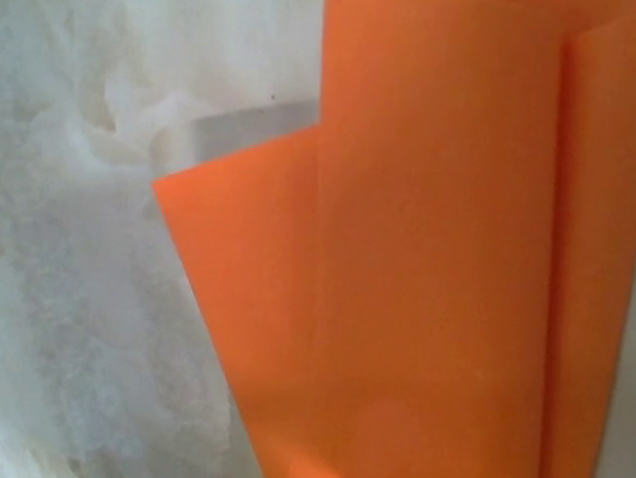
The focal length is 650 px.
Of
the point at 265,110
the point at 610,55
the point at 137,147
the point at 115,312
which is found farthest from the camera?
the point at 115,312

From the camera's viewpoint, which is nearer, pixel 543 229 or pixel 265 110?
pixel 543 229

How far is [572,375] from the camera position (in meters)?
0.067

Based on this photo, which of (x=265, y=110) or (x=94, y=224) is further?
(x=94, y=224)

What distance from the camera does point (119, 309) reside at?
5.50 inches

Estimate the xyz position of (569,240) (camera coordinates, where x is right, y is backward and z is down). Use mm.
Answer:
(25, -65, 0)

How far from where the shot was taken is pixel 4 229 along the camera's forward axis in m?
0.180

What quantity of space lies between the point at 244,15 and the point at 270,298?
4.1cm

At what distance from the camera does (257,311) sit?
0.340ft

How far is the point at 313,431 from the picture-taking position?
97mm

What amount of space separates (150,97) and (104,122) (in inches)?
0.72

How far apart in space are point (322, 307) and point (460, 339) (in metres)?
0.022

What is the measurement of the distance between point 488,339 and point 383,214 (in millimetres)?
19

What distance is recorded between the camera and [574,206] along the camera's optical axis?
63 mm

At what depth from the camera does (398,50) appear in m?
0.072

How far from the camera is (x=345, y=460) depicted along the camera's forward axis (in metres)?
0.092

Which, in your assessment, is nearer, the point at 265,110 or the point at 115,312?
the point at 265,110

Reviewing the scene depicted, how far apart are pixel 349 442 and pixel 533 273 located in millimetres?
39

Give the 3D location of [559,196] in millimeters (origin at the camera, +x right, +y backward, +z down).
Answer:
(24, -65, -4)

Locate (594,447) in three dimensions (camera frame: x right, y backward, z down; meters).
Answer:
(0.029, -0.067, 0.022)

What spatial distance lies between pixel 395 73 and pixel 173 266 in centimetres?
6.3

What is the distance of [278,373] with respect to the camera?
0.103m

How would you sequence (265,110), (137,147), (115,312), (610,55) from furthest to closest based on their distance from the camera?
1. (115,312)
2. (137,147)
3. (265,110)
4. (610,55)
